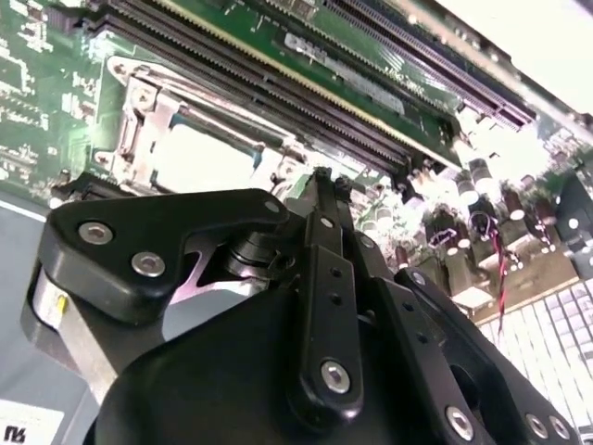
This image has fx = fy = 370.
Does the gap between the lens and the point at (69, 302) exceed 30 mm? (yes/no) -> yes
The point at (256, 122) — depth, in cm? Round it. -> 16 cm, roughly.
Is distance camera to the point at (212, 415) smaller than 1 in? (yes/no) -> no
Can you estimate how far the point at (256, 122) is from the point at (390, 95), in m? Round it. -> About 0.06 m.
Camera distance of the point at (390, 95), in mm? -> The point at (390, 95) sits about 131 mm away.
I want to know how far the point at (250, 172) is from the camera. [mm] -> Roughly 174 mm.
